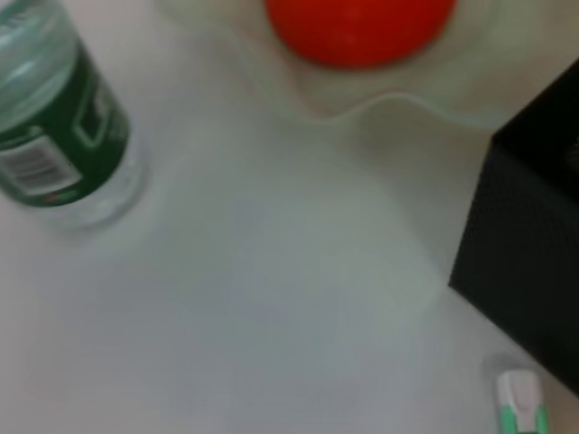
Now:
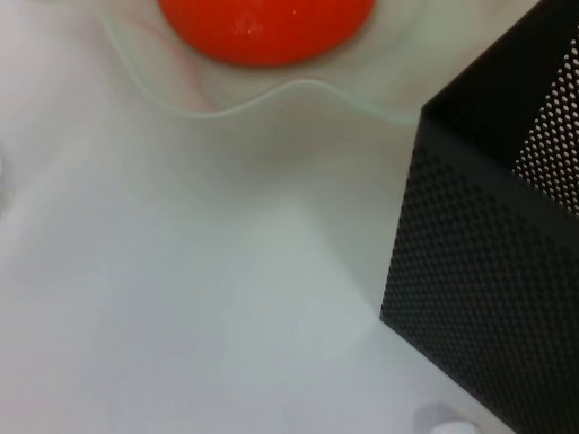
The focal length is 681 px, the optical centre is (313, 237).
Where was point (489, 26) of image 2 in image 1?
[552, 29]
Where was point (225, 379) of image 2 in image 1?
[324, 331]
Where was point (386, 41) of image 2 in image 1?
[460, 42]
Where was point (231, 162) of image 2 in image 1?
[326, 151]
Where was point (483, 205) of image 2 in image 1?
[542, 216]
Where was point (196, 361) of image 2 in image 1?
[302, 316]
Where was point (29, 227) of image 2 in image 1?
[165, 204]
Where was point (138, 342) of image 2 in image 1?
[255, 299]
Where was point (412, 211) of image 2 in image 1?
[485, 212]
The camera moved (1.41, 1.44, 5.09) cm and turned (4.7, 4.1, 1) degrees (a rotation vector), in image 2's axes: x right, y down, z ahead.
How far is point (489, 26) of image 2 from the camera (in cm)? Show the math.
In image 1: (552, 29)
Lens distortion: small
With the camera's turn undone = (552, 29) rotated by (-4.7, -4.1, -1) degrees = (491, 89)
Parallax in y = 89 - 26 = 63 px
Pixels from centre = 89 - 237 = -148 px
Depth = (focal length * move down - pixels from centre * move ahead) / parallax = (681 * 1.44 - (-148) * 5.09) / 63 = (980.64 - (-753.32)) / 63 = 1733.96 / 63 = 27.5 cm
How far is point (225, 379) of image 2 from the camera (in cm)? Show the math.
In image 1: (324, 331)
Lens distortion: small
With the camera's turn undone = (324, 331) rotated by (-4.7, -4.1, -1) degrees = (277, 389)
Parallax in x = 277 - 225 = 52 px
Pixels from centre = 277 - 313 = -36 px
Depth = (focal length * move right - pixels from centre * move ahead) / parallax = (681 * 1.41 - (-36) * 5.09) / 52 = (960.21 - (-183.24)) / 52 = 1143.45 / 52 = 22.0 cm
